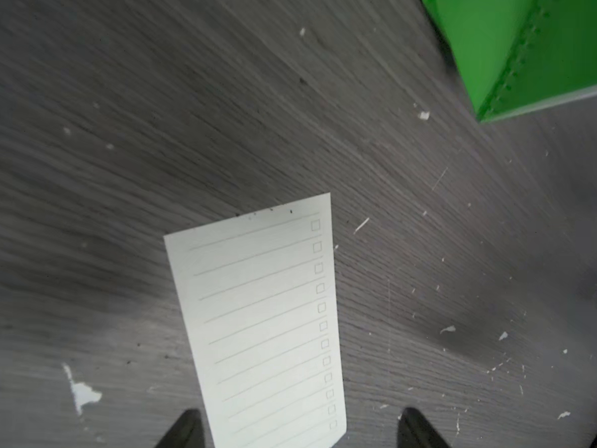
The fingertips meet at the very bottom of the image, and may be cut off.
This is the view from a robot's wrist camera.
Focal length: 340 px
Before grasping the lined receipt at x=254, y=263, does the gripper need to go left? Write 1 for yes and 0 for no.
1
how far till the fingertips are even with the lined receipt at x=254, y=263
About 5.3 centimeters.
